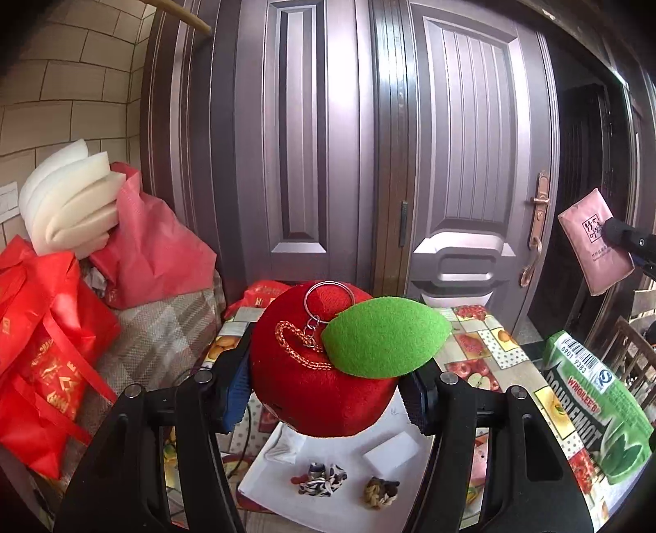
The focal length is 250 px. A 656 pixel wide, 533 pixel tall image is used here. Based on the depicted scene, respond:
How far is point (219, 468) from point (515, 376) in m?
0.687

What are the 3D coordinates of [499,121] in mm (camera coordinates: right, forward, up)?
(682, 681, 575)

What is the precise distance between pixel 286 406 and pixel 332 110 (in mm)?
866

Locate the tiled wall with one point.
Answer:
(70,107)

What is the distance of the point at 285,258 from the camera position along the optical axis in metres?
0.961

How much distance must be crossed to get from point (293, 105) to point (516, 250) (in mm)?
1089

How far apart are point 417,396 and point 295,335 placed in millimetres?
47

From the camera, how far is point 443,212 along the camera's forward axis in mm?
859

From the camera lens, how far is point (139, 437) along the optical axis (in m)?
0.043

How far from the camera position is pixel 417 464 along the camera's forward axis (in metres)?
0.304

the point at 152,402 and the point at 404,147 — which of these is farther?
the point at 404,147

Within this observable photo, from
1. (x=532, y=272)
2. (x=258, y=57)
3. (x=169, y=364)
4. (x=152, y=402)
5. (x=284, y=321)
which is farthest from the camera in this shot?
(x=532, y=272)

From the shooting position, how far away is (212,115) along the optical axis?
60.6 cm

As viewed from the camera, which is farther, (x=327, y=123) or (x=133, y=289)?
(x=327, y=123)

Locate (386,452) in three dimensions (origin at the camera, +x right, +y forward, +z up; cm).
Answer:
(10.0, 32.5, -30.1)

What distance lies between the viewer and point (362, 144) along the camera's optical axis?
0.743 meters

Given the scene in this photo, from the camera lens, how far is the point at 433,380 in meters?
0.074

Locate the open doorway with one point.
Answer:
[576, 153]

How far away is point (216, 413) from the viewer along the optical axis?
61mm
